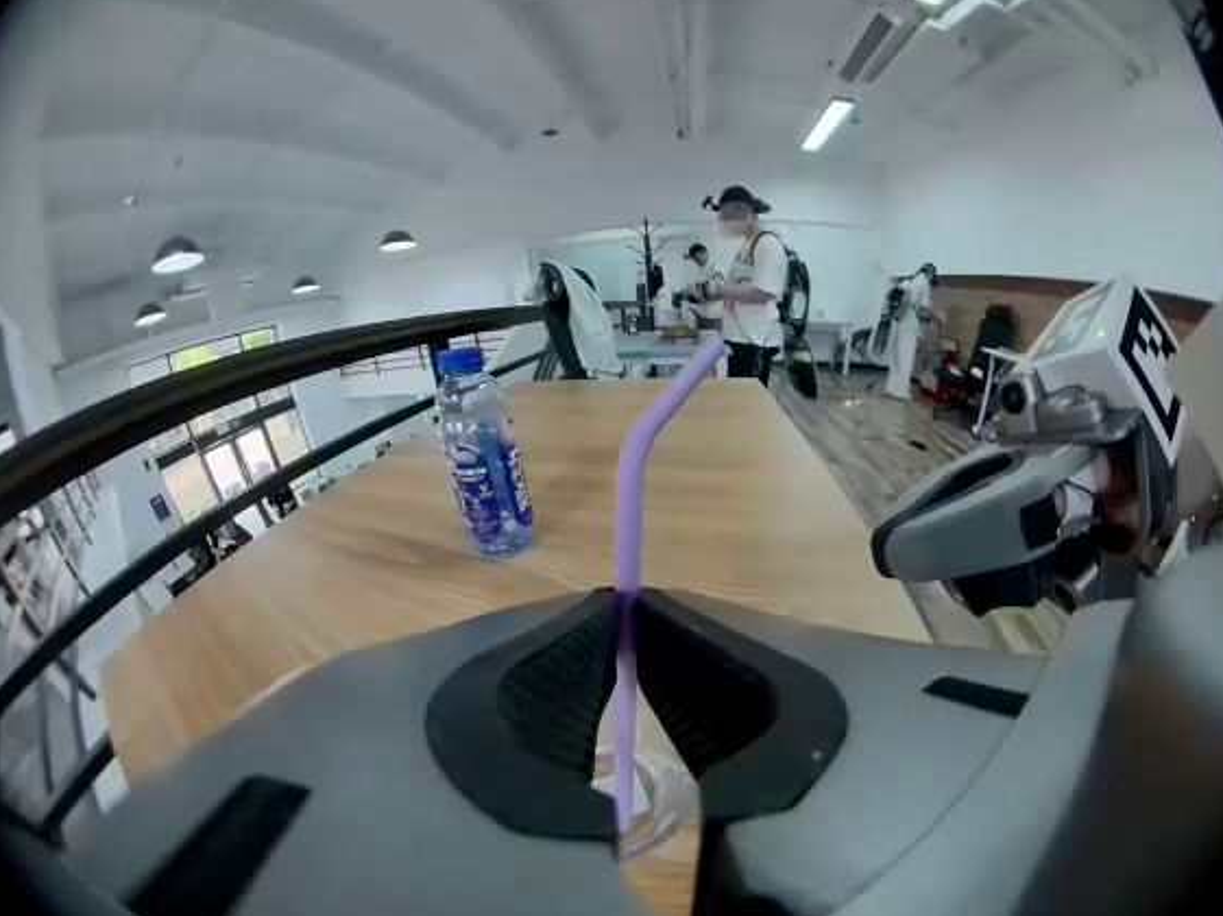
In reality, the bottle located at 476,426 is 2.6 in wide.
The scene depth at the bottle located at 476,426 is 11.0 in.
